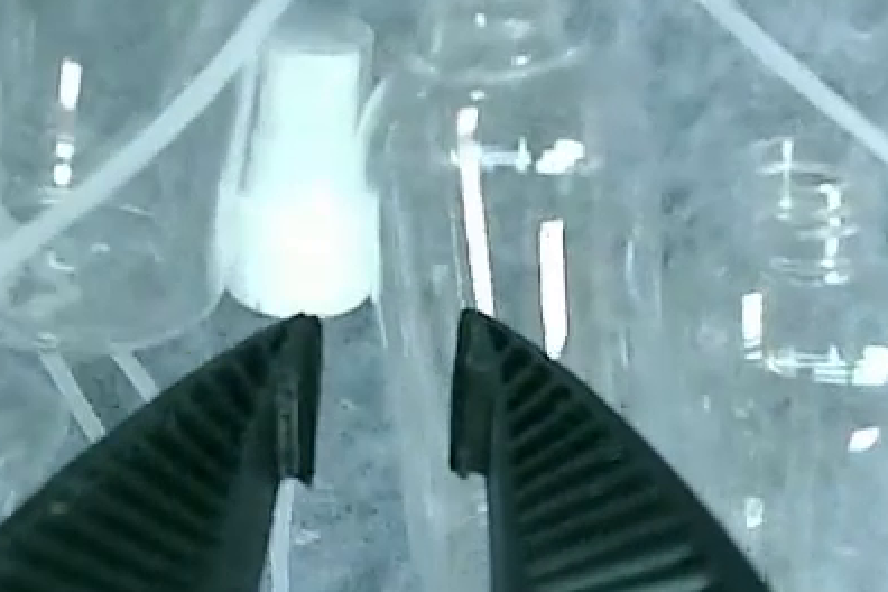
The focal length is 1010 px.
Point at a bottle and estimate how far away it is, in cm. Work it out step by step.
Pixel: (512, 169)
Edges: (377, 303), (655, 294)
Apparent size = √((655 - 377)² + (303 - 294)²) = 278 px
Real size ≈ 4.7 cm
Depth = focal length · real size / apparent size = 1010 · 4.7 / 278 = 17.1 cm
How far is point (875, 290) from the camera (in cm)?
17.0
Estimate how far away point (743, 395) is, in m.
0.180
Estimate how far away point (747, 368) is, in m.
0.177
